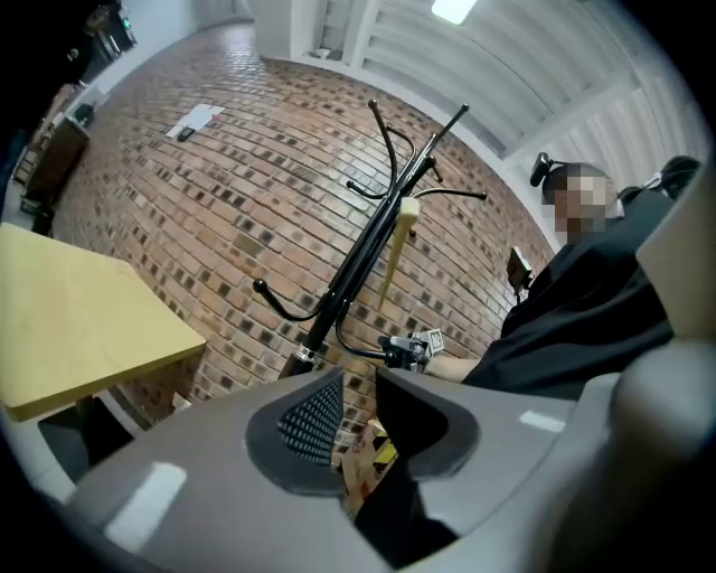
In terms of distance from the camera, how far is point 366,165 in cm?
65.4

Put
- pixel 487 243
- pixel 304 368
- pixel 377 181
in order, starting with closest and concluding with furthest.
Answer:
1. pixel 304 368
2. pixel 377 181
3. pixel 487 243

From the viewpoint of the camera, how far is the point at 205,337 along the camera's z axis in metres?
0.468

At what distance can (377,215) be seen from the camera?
336 mm

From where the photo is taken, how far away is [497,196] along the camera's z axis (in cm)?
84.1

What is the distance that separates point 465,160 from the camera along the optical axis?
80.8cm

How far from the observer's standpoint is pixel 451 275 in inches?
27.27

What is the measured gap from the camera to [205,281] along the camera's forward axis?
485mm

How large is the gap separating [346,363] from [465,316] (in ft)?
1.865

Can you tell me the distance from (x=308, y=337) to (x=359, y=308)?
1.043 ft

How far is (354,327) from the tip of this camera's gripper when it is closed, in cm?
48.5

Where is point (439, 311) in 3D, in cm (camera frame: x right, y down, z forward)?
(34.3, 10.9, 66.5)

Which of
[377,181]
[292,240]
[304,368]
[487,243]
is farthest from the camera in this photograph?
[487,243]

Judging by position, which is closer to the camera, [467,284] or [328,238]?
[328,238]

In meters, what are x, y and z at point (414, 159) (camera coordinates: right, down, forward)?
(0.154, -0.340, 0.382)

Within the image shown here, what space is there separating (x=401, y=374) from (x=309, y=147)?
86.8cm

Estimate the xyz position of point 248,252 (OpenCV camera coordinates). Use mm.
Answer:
(-377, -117, 529)

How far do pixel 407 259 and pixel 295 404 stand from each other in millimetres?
651

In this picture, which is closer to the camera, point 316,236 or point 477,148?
point 316,236

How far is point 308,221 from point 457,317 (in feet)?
2.404

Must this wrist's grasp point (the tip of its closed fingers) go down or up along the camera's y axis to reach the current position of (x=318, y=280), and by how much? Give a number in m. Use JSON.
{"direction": "up", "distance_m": 0.072}

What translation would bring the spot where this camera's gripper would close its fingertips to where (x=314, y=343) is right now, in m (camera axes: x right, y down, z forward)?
(-0.083, 0.050, 0.181)

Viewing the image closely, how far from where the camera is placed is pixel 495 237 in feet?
2.586

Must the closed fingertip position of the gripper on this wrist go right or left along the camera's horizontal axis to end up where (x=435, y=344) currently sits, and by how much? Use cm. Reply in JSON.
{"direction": "right", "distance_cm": 22.6}

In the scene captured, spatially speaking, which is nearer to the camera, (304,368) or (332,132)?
(304,368)

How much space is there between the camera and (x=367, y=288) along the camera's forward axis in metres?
0.608

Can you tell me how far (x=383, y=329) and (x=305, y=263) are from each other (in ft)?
1.193
